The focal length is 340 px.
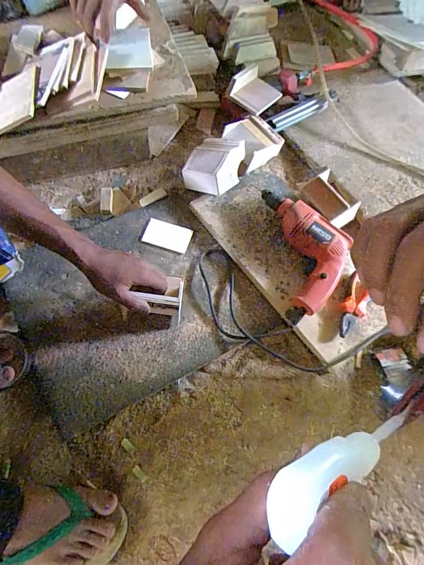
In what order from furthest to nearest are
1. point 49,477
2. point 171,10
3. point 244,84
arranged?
point 171,10 > point 244,84 > point 49,477

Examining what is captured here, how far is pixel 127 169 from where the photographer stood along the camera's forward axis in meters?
0.797

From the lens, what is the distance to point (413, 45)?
35.53 inches

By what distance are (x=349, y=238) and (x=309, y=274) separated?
113mm

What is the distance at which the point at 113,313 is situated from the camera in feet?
2.038

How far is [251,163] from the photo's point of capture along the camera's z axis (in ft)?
2.495

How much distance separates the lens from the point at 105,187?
0.777 m

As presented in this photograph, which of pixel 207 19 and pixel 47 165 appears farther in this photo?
pixel 207 19

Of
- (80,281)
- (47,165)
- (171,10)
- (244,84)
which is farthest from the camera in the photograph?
(171,10)

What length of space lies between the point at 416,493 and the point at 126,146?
2.800ft

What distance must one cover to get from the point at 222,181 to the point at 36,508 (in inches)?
25.63

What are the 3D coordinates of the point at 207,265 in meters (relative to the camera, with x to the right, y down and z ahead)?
(-0.010, -0.033, 0.684)

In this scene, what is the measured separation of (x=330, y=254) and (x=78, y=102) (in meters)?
0.521

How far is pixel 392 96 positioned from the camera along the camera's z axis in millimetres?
927

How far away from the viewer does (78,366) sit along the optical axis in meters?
0.574

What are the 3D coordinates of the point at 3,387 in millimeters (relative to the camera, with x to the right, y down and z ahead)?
(-344, 174, 551)

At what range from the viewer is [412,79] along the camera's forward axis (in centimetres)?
97.0

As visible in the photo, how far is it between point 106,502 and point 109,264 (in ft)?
1.160

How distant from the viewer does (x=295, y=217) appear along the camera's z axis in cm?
67.1

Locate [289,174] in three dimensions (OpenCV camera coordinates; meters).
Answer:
(0.185, -0.258, 0.824)

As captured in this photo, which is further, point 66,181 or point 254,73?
point 254,73

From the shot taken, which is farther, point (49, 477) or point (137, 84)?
point (137, 84)

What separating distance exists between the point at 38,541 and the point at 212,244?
0.554 meters
